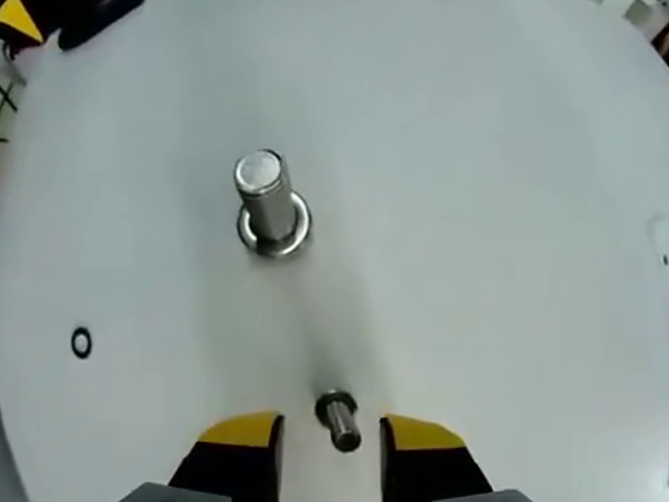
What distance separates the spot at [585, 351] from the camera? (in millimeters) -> Somewhere near 164 millimeters.
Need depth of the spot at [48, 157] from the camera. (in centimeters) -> The camera is 18.0 centimeters from the spot at [48, 157].
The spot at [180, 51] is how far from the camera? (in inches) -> Estimated at 8.2 inches.
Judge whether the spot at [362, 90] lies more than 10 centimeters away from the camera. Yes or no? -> yes
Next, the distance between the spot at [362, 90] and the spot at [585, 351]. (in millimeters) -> It's about 232 millimeters.
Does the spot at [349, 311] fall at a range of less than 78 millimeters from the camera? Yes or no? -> no
